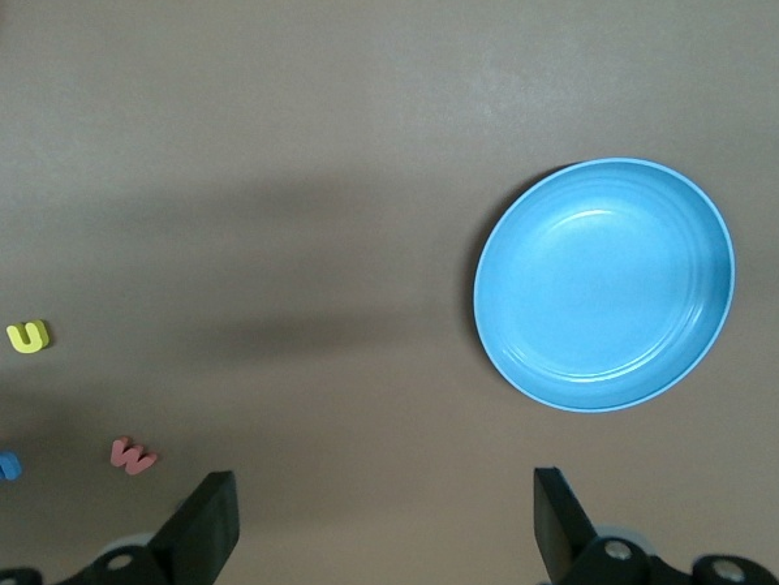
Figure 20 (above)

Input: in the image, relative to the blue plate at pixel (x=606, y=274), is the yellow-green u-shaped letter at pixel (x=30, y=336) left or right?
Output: left
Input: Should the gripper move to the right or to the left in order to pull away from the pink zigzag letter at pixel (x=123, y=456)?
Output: right
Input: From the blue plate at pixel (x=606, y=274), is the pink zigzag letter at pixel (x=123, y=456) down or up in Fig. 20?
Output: down
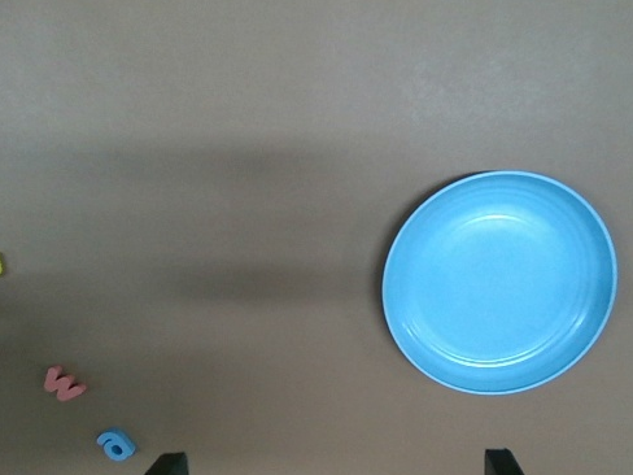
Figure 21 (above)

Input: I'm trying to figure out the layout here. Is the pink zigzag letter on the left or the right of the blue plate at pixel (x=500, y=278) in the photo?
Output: left
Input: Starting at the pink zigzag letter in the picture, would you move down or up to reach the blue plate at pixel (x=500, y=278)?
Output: up
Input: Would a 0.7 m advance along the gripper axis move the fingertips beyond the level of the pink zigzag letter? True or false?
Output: True.
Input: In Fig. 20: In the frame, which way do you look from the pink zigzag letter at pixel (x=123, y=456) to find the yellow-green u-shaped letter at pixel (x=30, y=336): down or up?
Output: up
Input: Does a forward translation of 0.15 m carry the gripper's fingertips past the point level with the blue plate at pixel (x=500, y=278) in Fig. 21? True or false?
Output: False.
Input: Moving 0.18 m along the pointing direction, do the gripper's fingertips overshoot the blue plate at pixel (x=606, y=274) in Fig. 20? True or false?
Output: False.
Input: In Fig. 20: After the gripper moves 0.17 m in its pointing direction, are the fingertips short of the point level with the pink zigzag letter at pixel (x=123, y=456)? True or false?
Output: True.
